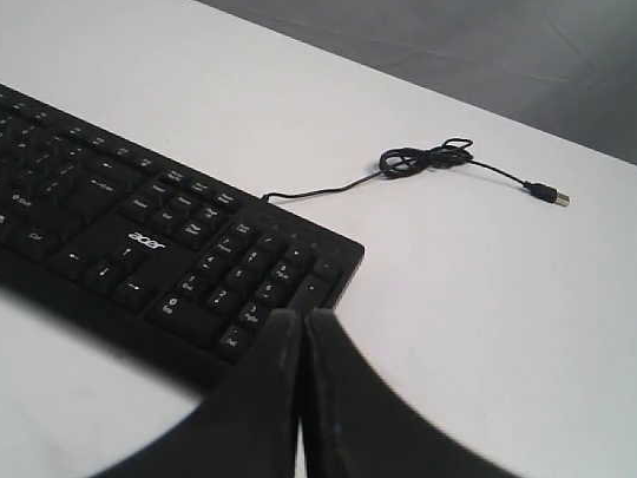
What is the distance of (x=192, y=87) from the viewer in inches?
21.18

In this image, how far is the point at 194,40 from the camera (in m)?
0.620

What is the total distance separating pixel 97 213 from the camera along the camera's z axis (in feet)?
1.116

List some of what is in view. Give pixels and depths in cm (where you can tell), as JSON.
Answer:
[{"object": "coiled cable", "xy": [425, 159]}, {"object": "keyboard", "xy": [94, 207], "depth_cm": 34.2}]

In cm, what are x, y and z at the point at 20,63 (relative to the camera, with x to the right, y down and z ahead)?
(-26.0, -15.3, 49.6)

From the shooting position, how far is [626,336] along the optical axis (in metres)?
0.416

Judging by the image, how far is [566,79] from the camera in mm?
1049

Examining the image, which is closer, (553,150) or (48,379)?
(48,379)

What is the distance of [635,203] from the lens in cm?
56.7

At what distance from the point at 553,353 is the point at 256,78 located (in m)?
0.377

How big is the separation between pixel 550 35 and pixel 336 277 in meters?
0.859

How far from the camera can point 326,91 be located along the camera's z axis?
1.970 feet

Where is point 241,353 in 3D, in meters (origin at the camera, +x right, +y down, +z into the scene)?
(-0.039, 0.057, 0.291)

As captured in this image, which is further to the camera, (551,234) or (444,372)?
(551,234)

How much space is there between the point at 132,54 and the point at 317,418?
1.800 ft

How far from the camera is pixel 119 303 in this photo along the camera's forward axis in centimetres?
29.6

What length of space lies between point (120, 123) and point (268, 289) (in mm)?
226
